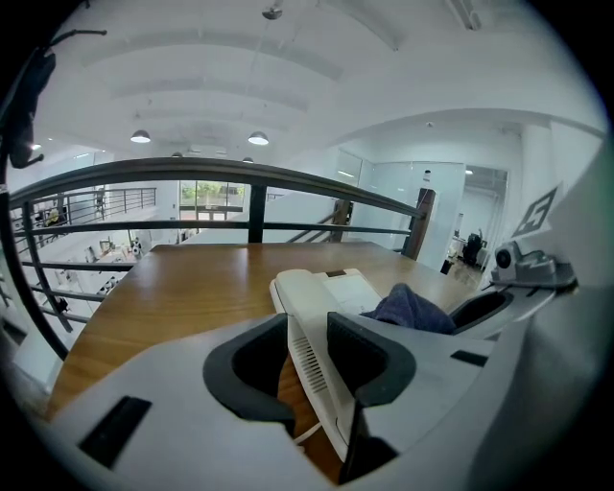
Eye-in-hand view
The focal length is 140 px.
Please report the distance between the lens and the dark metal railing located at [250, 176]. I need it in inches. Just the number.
19.0
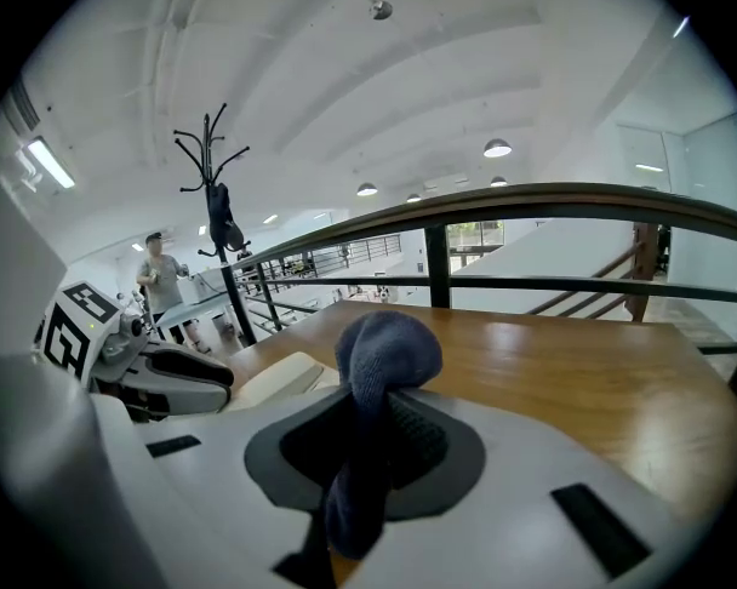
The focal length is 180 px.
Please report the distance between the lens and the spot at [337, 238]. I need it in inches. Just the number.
27.6
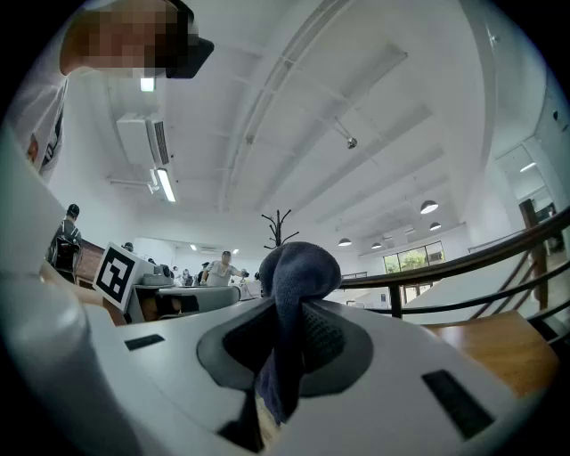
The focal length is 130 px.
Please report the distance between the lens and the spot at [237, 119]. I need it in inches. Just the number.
93.2
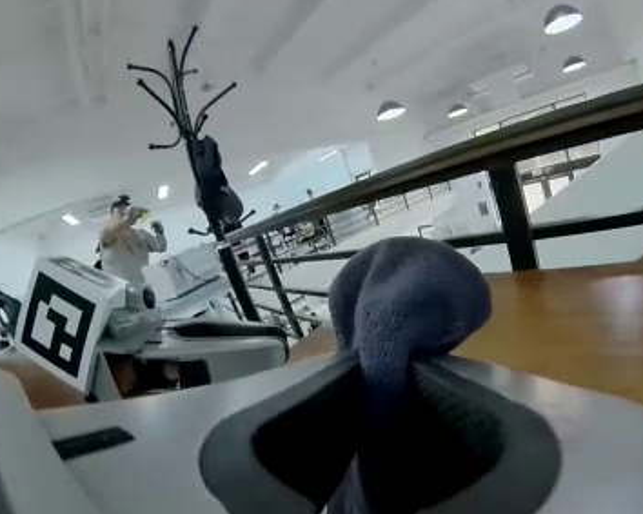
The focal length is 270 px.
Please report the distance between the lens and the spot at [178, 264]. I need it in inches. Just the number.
86.8
